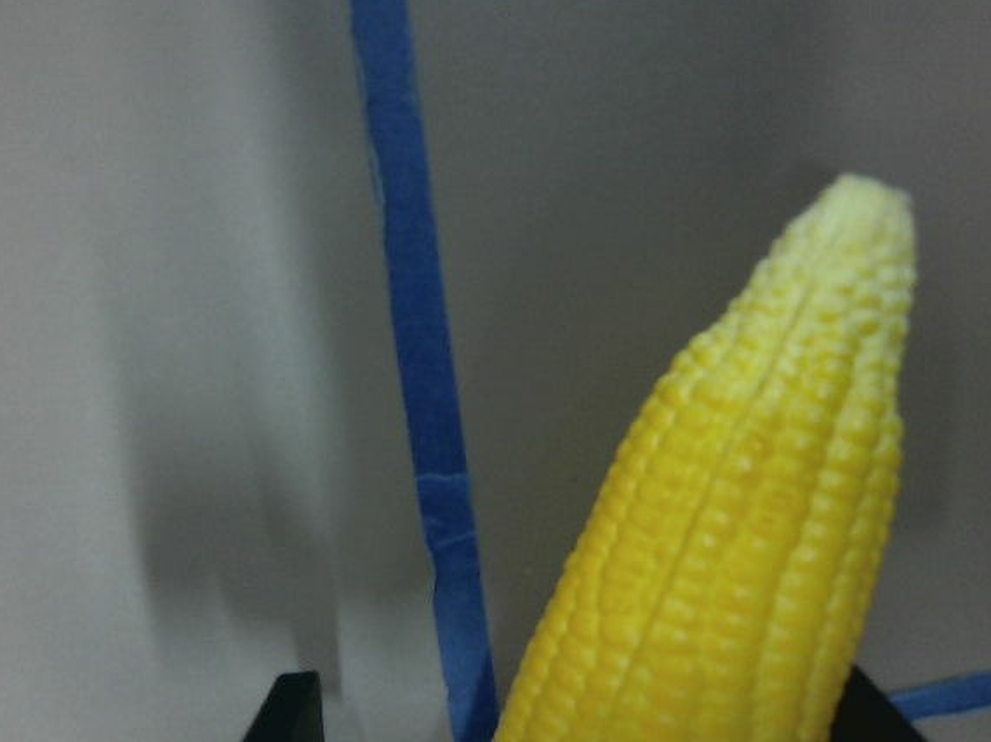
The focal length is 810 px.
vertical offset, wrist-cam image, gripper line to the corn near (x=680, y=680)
0.022 m up

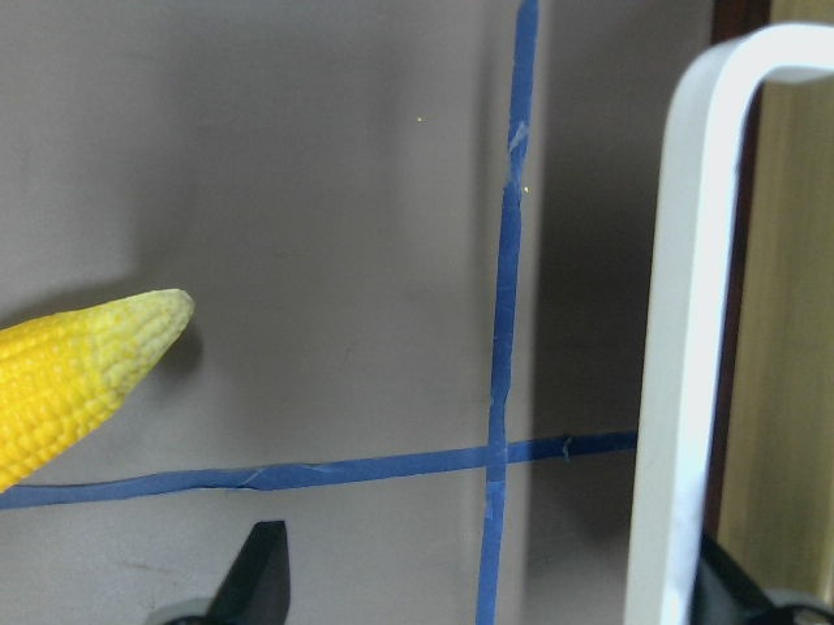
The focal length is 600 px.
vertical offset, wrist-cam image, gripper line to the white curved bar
0.121 m up

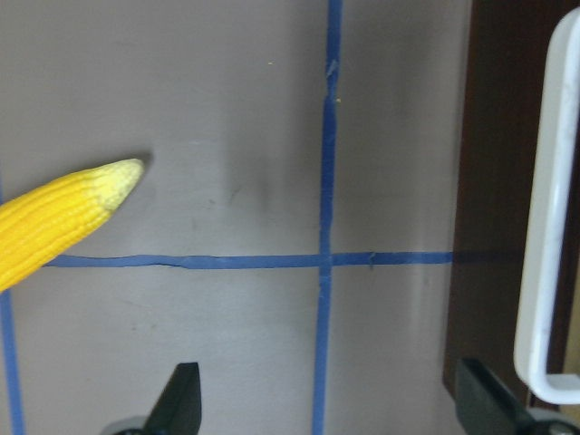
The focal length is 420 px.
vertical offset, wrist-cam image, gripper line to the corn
0.044 m up

